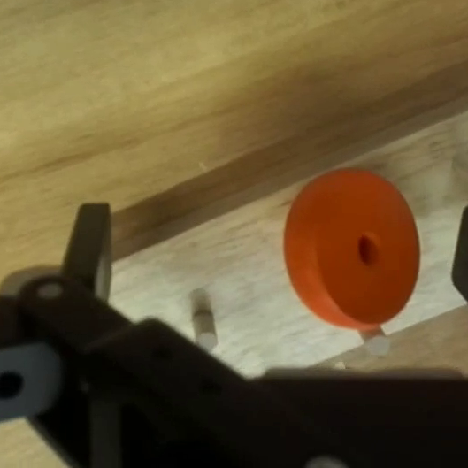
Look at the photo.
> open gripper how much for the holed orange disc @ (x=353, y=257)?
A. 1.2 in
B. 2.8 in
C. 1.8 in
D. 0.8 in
A
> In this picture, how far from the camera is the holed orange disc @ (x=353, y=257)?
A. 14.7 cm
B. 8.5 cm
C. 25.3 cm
A
